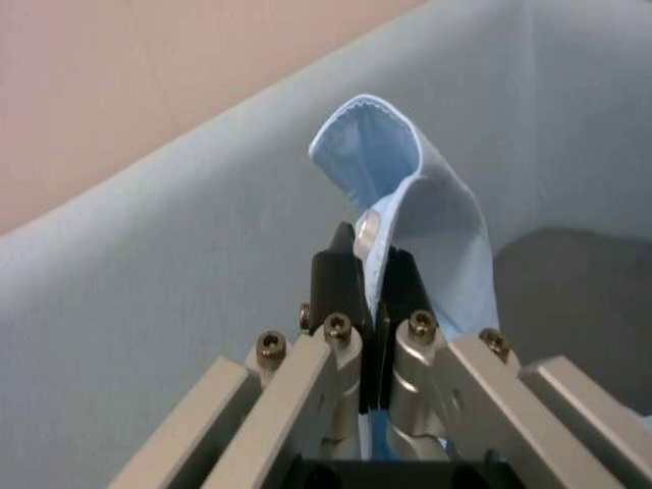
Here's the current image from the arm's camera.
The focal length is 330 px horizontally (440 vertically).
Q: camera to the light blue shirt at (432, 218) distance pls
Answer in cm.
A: I'd say 14.1 cm.
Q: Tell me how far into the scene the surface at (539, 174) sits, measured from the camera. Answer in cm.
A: Roughly 64.1 cm.
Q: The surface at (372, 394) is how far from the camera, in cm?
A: Roughly 10.8 cm.
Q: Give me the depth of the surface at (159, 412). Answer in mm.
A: 410 mm.
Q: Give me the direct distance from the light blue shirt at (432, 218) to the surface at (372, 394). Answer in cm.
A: I'd say 6.4 cm.
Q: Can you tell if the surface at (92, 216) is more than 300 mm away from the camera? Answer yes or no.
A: Yes.
